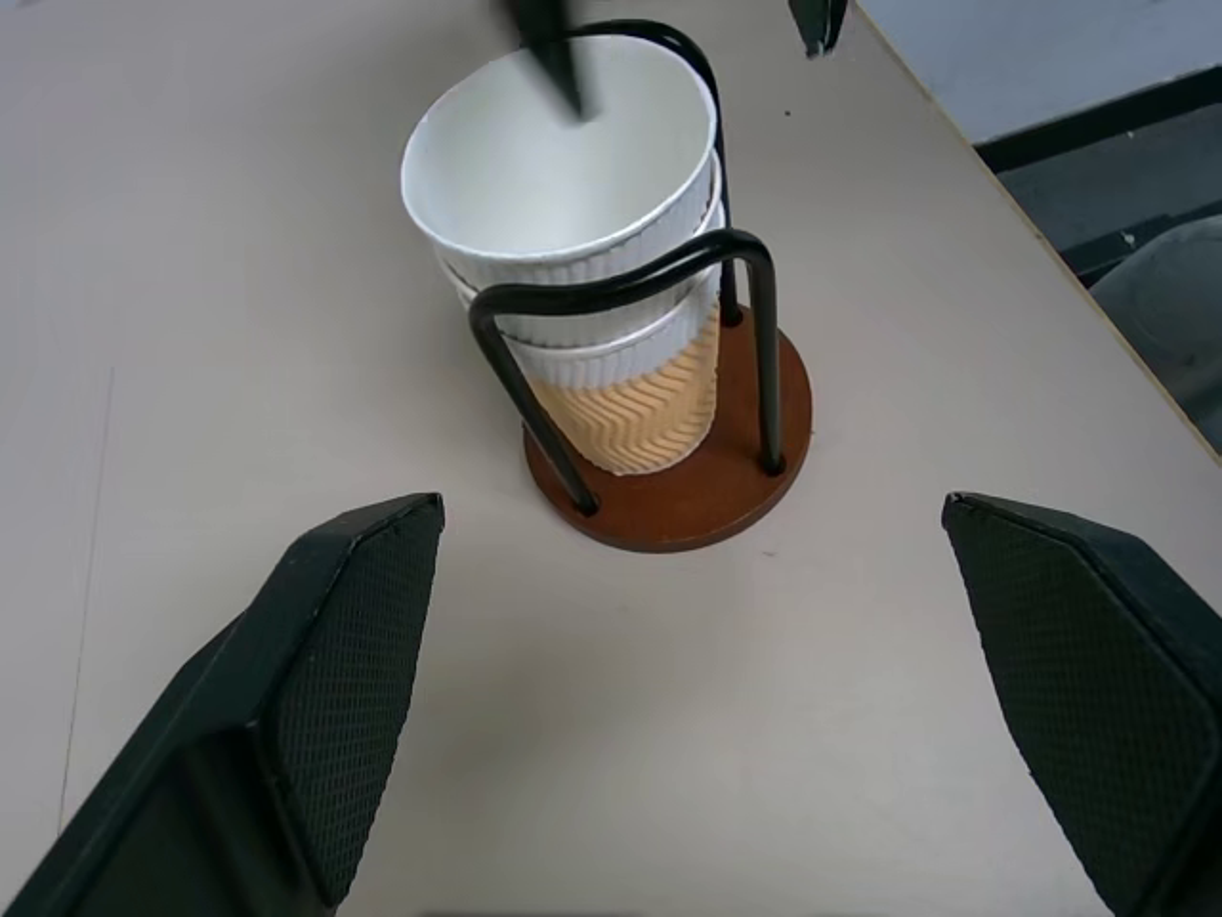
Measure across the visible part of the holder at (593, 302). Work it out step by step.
True span: about 6.7 cm
Opposite edges: (476, 339), (765, 248)
Apparent span = sqrt((765 - 476)^2 + (339 - 248)^2) = 303 px
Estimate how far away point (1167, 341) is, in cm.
41.8
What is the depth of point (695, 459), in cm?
25.2
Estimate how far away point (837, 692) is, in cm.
22.0
